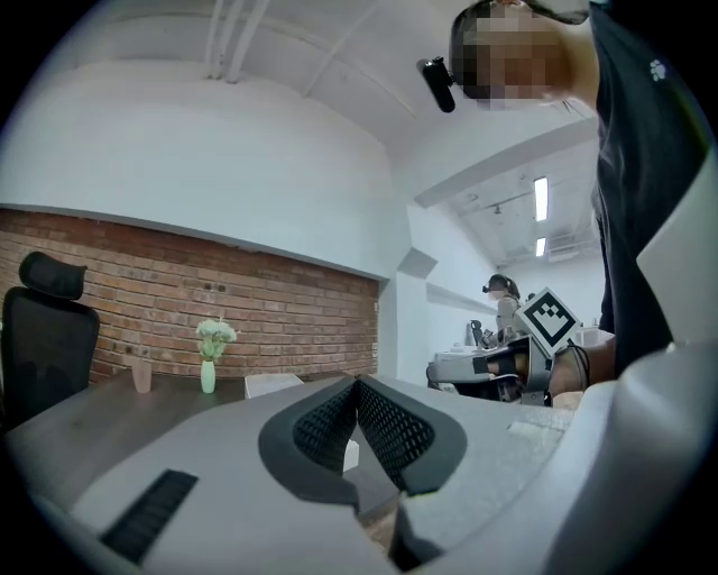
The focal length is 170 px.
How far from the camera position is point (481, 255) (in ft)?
11.452

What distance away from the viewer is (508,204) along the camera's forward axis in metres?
2.362

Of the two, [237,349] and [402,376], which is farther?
[402,376]

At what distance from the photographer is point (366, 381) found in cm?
9.8

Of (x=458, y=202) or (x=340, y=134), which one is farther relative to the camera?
(x=458, y=202)

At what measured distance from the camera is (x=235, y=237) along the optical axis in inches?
27.04

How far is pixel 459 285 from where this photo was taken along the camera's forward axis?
2231 mm

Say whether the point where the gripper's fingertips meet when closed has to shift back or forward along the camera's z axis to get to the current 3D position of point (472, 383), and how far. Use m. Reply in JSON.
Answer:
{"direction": "forward", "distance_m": 0.043}

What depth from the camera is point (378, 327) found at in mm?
1333

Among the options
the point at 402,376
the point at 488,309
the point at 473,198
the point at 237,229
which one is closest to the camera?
the point at 237,229

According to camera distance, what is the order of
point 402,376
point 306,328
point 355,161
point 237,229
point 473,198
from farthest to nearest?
point 473,198 → point 355,161 → point 402,376 → point 306,328 → point 237,229

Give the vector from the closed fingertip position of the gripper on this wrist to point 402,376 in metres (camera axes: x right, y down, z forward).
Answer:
(0.305, 0.583, 1.035)

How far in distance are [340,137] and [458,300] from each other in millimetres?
2583

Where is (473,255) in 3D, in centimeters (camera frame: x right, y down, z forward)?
(231.2, -69.9, 301.4)

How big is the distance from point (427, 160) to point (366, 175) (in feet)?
1.965

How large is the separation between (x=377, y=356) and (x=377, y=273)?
65.5cm

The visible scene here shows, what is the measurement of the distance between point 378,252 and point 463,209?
2.516 m

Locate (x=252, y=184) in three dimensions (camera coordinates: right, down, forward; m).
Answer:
(-0.585, -0.580, 0.755)

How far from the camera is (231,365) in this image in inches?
27.48

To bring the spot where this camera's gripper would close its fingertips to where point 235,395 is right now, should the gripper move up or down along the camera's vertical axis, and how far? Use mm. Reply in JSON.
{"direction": "down", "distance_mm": 367}

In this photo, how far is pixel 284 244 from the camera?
2.749 ft

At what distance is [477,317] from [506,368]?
144.34 inches

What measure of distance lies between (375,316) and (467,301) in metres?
2.026

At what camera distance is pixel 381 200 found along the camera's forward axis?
1409 mm

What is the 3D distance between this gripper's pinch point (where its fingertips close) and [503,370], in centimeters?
15.6

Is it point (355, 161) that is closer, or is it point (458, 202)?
point (355, 161)

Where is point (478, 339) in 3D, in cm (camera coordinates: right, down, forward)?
(195.5, 81.8, 239.8)
